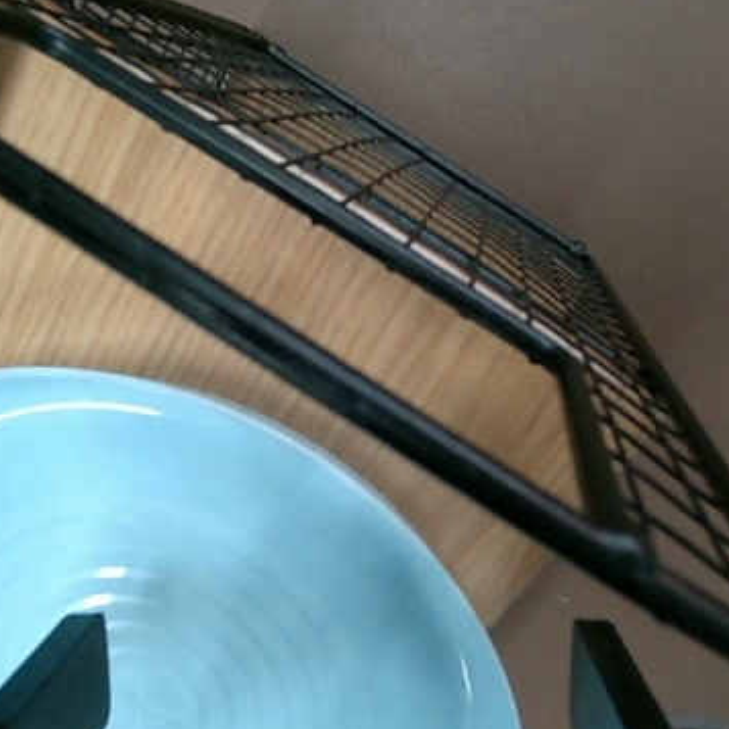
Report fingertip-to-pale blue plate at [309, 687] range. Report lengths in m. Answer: I estimate 0.025m.
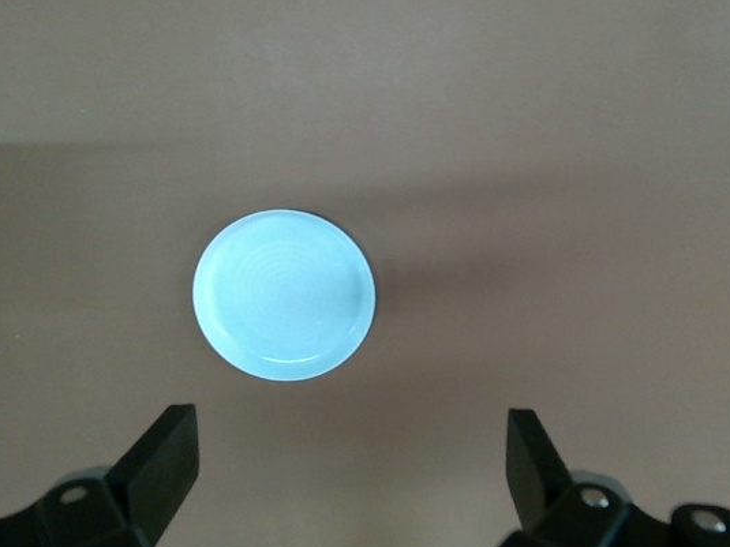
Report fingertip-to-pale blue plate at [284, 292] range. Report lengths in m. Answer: I estimate 0.405m.
